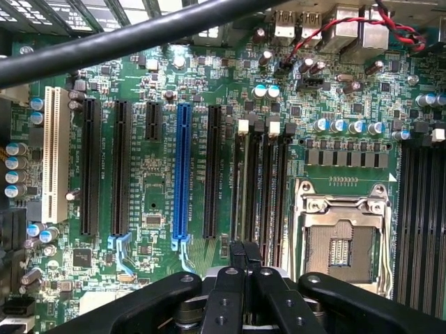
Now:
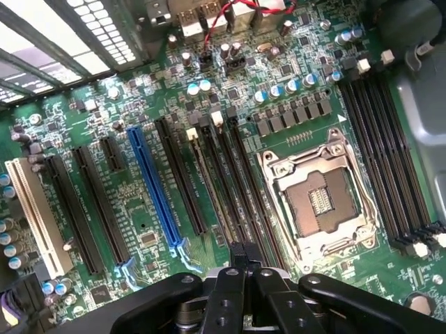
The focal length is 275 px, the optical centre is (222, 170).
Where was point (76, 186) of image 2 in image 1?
[103, 139]
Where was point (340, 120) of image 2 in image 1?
[390, 180]
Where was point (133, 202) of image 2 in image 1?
[153, 178]
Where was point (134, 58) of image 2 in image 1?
[216, 35]
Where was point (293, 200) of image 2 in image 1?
[312, 240]
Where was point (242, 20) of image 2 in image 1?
[336, 43]
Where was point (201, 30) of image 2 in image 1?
[293, 35]
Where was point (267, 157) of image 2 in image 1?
[304, 187]
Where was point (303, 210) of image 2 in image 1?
[319, 254]
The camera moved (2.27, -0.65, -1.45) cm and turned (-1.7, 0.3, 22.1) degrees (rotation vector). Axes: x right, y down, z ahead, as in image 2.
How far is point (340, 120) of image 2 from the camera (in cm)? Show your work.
Match in image 1: (390, 180)
Lens distortion: small
Without the rotation = (390, 180) rotated by (1.7, -0.3, -22.1) degrees = (378, 108)
Disparity in x = 378 - 340 = 38 px
Pixels from centre = 378 - 222 = 156 px
Depth = (focal length * move right - pixels from centre * move ahead) / disparity = (275 * 2.27 - 156 * (-1.45)) / 38 = (624.25 - (-226.2)) / 38 = 850.45 / 38 = 22.4 cm
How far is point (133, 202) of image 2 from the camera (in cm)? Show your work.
Match in image 1: (153, 178)
Lens distortion: small
Without the rotation = (153, 178) rotated by (1.7, -0.3, -22.1) degrees = (158, 196)
Disparity in x = 158 - 133 = 25 px
Pixels from centre = 158 - 222 = -64 px
Depth = (focal length * move right - pixels from centre * move ahead) / disparity = (275 * 2.27 - (-64) * (-1.45)) / 25 = (624.25 - 92.8) / 25 = 531.45 / 25 = 21.3 cm
